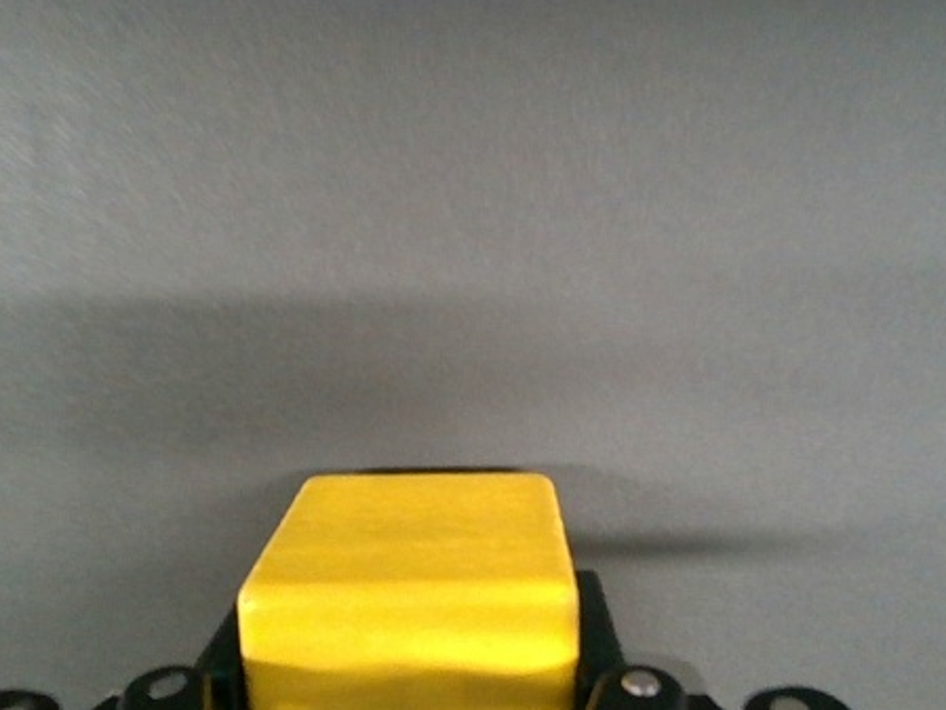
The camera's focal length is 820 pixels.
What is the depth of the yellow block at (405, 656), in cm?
12.1
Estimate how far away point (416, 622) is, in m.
0.120
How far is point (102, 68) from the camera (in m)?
0.162
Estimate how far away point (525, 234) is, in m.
0.168
